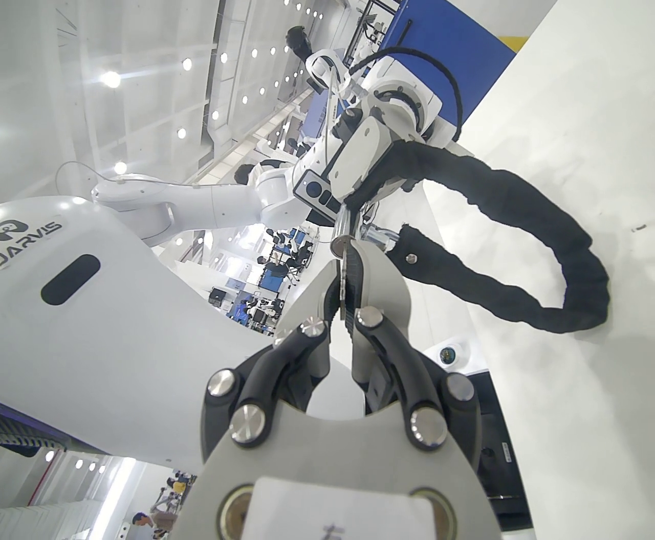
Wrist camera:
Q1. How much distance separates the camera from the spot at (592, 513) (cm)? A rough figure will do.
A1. 17

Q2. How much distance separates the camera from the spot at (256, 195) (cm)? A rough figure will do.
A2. 53

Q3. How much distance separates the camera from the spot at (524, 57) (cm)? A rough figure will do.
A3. 45

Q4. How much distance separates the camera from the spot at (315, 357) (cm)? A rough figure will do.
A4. 8

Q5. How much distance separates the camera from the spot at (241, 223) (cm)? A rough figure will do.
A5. 56

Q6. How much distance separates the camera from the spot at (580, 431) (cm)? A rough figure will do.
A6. 20

